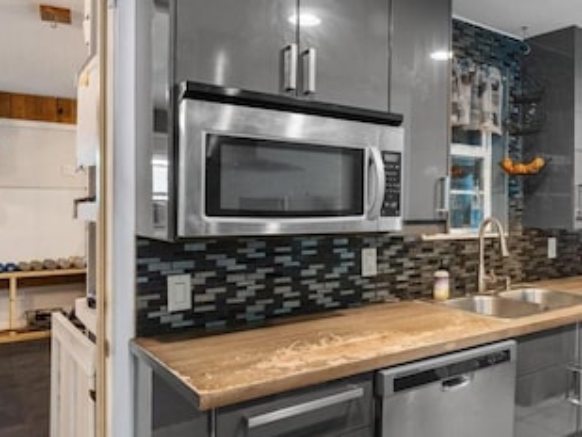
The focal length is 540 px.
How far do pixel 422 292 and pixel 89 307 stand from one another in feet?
4.67

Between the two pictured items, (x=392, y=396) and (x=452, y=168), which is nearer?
(x=392, y=396)

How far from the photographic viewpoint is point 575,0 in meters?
2.32

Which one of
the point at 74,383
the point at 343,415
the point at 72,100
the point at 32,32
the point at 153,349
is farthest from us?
the point at 72,100

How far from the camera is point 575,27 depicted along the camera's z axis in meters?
2.63

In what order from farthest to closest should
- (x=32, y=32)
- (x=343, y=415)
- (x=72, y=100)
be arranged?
(x=72, y=100) → (x=32, y=32) → (x=343, y=415)

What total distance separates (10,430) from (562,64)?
12.7ft

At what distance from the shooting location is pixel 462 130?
2.73 metres

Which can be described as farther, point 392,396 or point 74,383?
point 74,383

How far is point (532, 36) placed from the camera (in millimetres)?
2840

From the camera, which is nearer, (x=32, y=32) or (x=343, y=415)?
(x=343, y=415)

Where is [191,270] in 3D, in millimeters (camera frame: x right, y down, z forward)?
(-326, 182, 1987)

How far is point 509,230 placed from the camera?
286cm

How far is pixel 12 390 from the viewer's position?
14.5ft

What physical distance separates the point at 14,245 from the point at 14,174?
735 millimetres

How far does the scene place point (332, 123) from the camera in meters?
1.78

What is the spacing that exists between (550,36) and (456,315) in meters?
1.74

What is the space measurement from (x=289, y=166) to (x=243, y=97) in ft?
0.81

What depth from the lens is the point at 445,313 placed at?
7.00ft

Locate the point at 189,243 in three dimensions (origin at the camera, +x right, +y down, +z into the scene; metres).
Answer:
(-0.33, 0.09, 1.99)

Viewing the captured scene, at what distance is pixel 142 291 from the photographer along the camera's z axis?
6.33ft

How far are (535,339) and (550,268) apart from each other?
1266 mm

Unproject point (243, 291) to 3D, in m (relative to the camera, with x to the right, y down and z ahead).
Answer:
(-0.16, 0.27, 2.07)
